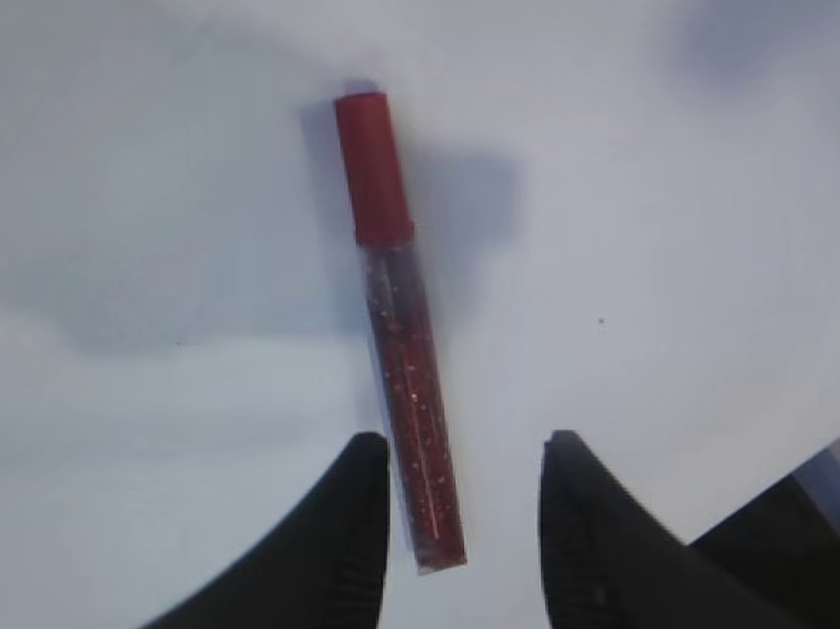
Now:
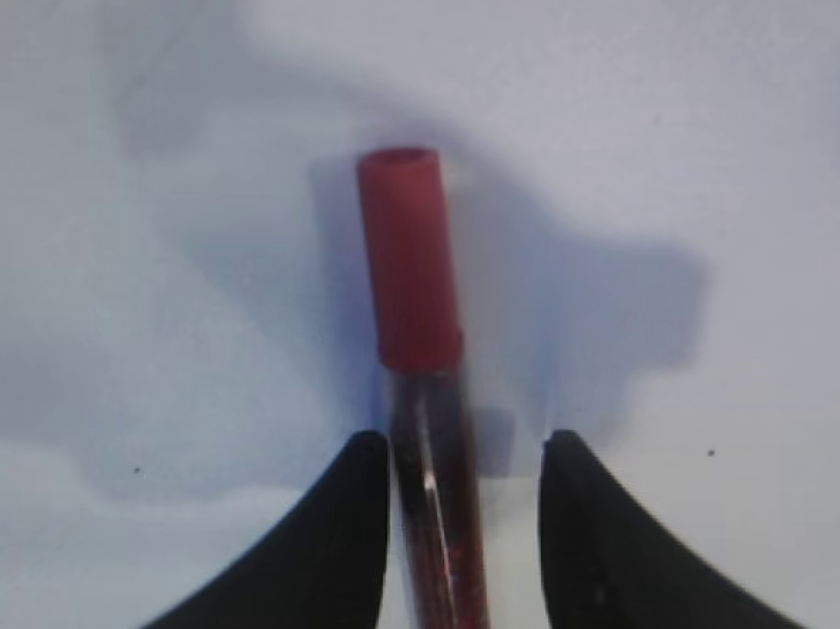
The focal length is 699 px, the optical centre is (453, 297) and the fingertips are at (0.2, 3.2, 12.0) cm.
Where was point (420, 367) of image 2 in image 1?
[385, 245]
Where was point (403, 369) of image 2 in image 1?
[373, 246]
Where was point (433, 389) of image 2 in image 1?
[392, 260]
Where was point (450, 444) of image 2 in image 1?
[408, 302]
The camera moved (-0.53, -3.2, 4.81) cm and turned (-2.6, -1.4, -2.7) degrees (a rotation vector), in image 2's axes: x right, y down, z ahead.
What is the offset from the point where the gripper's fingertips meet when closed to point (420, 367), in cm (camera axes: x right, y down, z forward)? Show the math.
Match in image 1: (385, 245)
Lens distortion: small
With the camera's turn undone = (385, 245) rotated by (2.6, 1.4, 2.7) degrees = (405, 210)
Disparity in y = 210 - 367 = -157 px
Pixels from centre = 210 - 297 = -87 px
Depth = (focal length * move down - pixels from centre * move ahead) / disparity = (699 * (-3.2) - (-87) * 4.81) / (-157) = (-2236.8 - (-418.47)) / (-157) = -1818.33 / (-157) = 11.6 cm
Right of the camera = (x - centre x) * depth / focal length = (420 - 453) * 11.6 / 699 = -0.5 cm
Down from the camera = (y - centre y) * depth / focal length = (367 - 297) * 11.6 / 699 = 1.2 cm
Offset = (right, down, depth) - fingertips = (-0.5, 1.2, 11.6) - (0.2, 3.2, 12.0) = (-0.7, -2.0, -0.4) cm
Between the fingers? no
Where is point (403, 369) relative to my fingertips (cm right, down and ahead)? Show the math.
Match in image 1: (373, 246)
Lens distortion: small
With the camera's turn undone = (373, 246) rotated by (2.6, 1.4, 2.7) degrees = (393, 211)
Disparity in y = 211 - 369 = -158 px
Pixels from centre = 211 - 297 = -86 px
Depth = (focal length * move down - pixels from centre * move ahead) / disparity = (699 * (-3.2) - (-86) * 4.81) / (-158) = (-2236.8 - (-413.66)) / (-158) = -1823.14 / (-158) = 11.5 cm
Right of the camera = (x - centre x) * depth / focal length = (403 - 453) * 11.5 / 699 = -0.8 cm
Down from the camera = (y - centre y) * depth / focal length = (369 - 297) * 11.5 / 699 = 1.2 cm
Offset = (right, down, depth) - fingertips = (-0.8, 1.2, 11.5) - (0.2, 3.2, 12.0) = (-1.0, -2.0, -0.5) cm
Between the fingers? no
